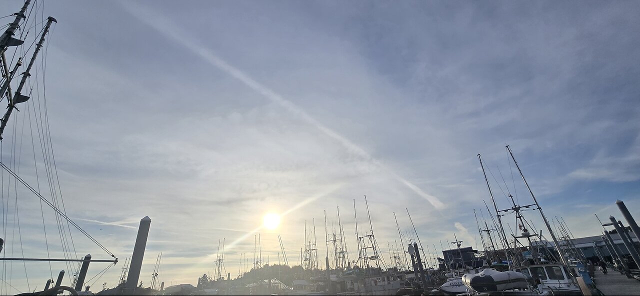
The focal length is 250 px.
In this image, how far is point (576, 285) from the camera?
2220cm

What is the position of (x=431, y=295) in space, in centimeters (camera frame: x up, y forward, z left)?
(-1410, 2433, -1062)

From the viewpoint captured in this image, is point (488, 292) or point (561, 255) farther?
point (561, 255)

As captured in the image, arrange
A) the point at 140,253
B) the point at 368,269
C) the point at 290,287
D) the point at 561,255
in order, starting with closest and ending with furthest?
the point at 140,253 < the point at 561,255 < the point at 290,287 < the point at 368,269

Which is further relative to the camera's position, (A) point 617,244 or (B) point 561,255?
(A) point 617,244

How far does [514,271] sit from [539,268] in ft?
23.7

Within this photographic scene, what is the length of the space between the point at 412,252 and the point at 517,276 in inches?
352

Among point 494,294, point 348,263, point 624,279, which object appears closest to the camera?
point 494,294

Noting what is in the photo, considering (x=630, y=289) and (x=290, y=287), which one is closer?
(x=630, y=289)

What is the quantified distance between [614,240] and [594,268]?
14.2 meters

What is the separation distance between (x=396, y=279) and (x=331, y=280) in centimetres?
1864

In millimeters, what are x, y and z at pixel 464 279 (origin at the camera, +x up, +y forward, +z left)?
(-11150, 21578, -12250)

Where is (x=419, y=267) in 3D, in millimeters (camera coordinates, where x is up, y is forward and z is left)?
(-13481, 28703, -11173)

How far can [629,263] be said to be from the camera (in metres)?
40.1

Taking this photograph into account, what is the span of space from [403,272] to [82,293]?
65.4 metres

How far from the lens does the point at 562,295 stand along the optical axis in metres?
21.0

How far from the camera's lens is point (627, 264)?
38344 mm

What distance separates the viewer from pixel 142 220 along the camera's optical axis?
52.8ft

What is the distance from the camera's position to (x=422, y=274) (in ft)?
86.1

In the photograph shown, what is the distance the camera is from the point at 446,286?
29.0 metres

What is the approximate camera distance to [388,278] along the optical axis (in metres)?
48.0

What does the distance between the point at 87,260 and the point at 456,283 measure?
118ft

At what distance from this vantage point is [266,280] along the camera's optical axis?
158ft
